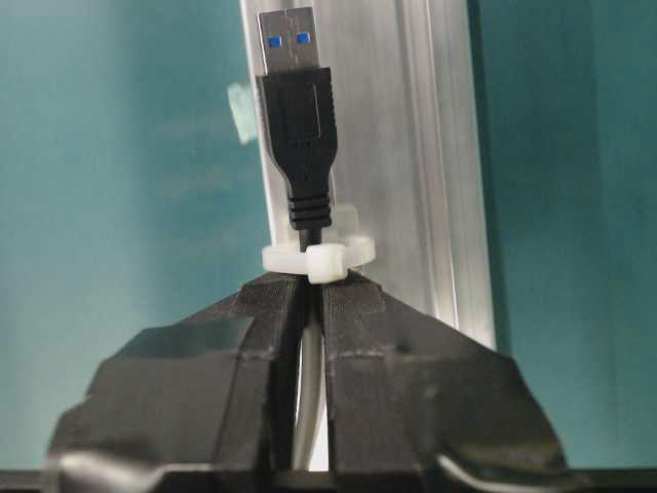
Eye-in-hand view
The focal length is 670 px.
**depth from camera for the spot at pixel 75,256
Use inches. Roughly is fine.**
It's 8 in away.

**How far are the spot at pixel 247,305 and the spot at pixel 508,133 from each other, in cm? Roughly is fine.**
approx 13 cm

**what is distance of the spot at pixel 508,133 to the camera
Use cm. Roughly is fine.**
Close to 21 cm.

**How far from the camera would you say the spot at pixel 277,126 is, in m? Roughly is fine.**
Around 0.15 m.

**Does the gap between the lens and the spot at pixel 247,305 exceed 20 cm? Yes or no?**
No.

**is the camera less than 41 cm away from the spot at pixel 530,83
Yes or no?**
Yes.

